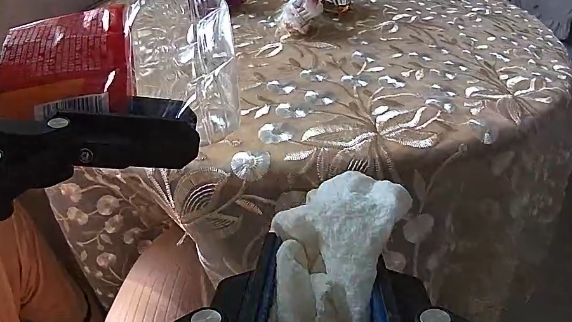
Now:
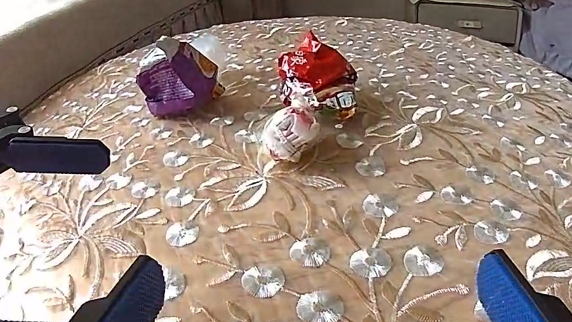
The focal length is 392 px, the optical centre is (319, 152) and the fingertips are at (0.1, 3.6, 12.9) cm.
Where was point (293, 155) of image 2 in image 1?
[302, 27]
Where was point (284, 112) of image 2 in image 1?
out of view
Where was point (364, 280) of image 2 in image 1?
[350, 87]
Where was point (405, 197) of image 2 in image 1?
[382, 55]
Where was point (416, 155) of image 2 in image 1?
[392, 37]
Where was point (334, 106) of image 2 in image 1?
[333, 3]
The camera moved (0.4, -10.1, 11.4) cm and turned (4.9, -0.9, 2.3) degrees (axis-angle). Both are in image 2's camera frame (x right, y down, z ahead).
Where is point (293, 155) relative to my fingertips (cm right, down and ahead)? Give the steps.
Match in image 1: (302, 27)
Lens distortion: too large to triangulate
Estimated depth: about 29.9 cm
Right of the camera = (x - centre x) * depth / focal length = (293 - 319) * 29.9 / 392 = -2.0 cm
Down from the camera = (y - centre y) * depth / focal length = (155 - 152) * 29.9 / 392 = 0.2 cm
From the fingertips = (right, down, depth) - fingertips = (-2.0, 0.2, 29.9) - (0.1, 3.6, 12.9) = (-2.1, -3.4, 17.0) cm
Would closing now pinch that exact spot? no
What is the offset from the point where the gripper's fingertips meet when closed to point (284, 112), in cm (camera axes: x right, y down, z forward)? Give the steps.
Match in image 1: out of view, so can't triangulate
Estimated depth: about 28.6 cm
Right of the camera = (x - centre x) * depth / focal length = (284 - 319) * 28.6 / 392 = -2.6 cm
Down from the camera = (y - centre y) * depth / focal length = (112 - 152) * 28.6 / 392 = -2.9 cm
From the fingertips = (right, down, depth) - fingertips = (-2.6, -2.9, 28.6) - (0.1, 3.6, 12.9) = (-2.7, -6.5, 15.7) cm
Would closing now pinch that exact spot? no
